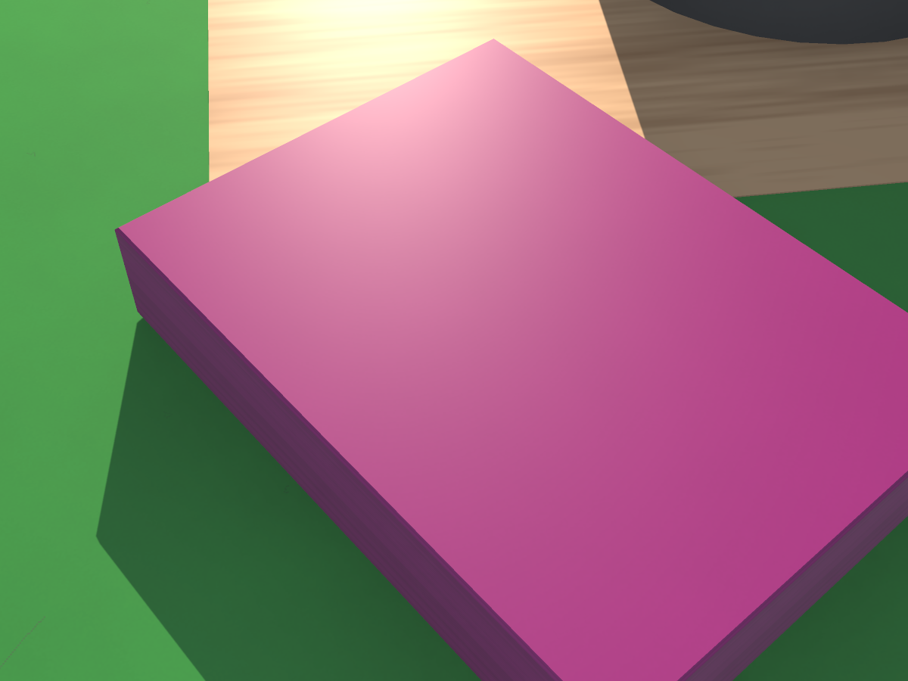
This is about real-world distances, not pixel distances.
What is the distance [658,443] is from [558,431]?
0.021 m

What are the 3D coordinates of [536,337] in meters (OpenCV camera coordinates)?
(0.018, -0.001, 0.262)

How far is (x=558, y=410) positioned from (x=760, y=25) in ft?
0.660

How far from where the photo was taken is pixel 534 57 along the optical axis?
38.4 centimetres

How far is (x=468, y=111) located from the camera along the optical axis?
1.035 feet

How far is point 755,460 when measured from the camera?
0.241m

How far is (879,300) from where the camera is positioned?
10.67 inches

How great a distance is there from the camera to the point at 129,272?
11.57 inches

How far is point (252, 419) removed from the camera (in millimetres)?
274

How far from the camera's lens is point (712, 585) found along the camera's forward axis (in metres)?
0.222

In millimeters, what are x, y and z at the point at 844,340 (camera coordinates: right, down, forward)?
(87, 0, 263)

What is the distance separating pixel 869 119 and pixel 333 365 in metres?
0.203

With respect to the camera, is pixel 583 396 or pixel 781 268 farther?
pixel 781 268

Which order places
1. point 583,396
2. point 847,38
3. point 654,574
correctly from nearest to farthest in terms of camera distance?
point 654,574, point 583,396, point 847,38

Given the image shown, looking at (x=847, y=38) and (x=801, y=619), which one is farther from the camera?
(x=847, y=38)

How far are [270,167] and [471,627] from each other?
132 millimetres

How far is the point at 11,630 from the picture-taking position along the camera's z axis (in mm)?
248

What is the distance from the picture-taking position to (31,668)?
0.242 meters

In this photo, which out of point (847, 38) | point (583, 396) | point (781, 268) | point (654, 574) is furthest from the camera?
point (847, 38)

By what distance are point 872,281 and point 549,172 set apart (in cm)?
9.5

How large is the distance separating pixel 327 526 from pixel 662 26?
22.1cm

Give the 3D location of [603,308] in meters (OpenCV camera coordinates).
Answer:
(0.034, -0.007, 0.268)
